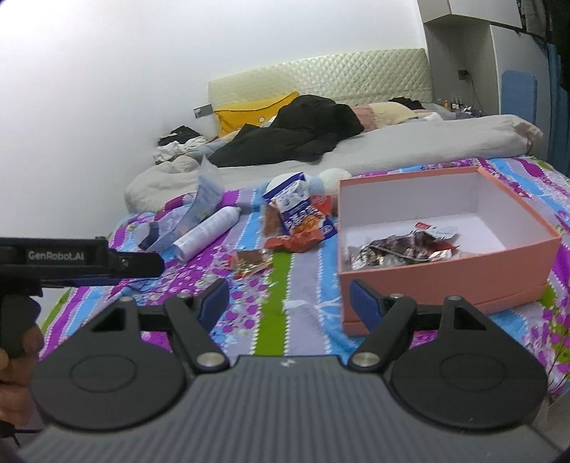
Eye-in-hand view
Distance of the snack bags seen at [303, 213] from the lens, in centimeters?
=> About 59.0 centimeters
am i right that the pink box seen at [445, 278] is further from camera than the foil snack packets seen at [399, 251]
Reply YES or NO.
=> NO
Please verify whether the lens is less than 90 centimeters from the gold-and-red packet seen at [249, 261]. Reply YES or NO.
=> YES
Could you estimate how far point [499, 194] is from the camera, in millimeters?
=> About 393 millimeters
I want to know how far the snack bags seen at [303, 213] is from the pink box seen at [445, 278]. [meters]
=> About 0.370 meters
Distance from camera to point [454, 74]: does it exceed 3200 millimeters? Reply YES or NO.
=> NO
